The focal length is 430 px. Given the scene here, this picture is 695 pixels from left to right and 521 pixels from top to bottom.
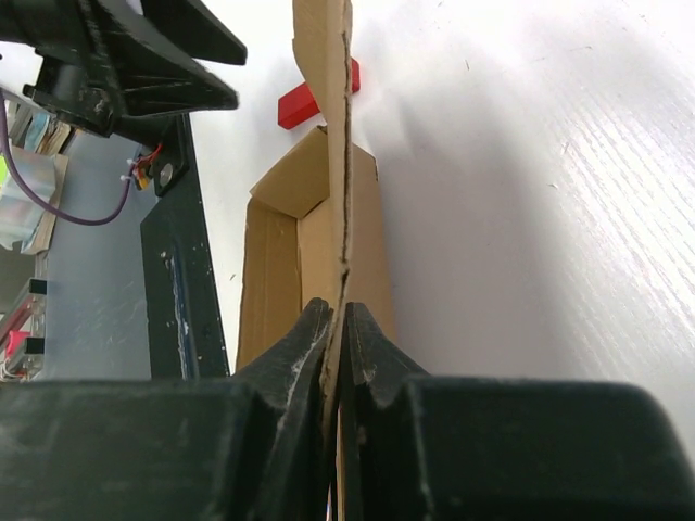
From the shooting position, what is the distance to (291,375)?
0.265 feet

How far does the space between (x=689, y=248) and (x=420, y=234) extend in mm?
140

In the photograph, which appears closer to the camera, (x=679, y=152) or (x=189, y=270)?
(x=679, y=152)

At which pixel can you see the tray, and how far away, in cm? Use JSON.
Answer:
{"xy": [273, 272], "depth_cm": 32.7}

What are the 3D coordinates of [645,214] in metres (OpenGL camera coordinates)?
(0.144, 0.020, -0.201)

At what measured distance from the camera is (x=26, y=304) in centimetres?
81.6

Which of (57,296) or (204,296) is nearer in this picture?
(204,296)

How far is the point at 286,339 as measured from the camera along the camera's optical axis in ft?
0.339

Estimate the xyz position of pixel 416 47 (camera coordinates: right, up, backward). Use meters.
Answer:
(0.054, 0.157, -0.317)

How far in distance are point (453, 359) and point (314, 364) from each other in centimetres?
18.1

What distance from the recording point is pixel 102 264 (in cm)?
64.1

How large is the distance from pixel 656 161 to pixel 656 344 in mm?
87

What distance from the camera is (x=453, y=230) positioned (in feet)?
0.876

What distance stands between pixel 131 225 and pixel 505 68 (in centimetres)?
52.4

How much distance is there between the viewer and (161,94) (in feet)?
0.983

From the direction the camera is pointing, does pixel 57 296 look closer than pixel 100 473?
No

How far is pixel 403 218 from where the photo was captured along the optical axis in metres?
0.294

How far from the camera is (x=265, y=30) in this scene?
1.534ft
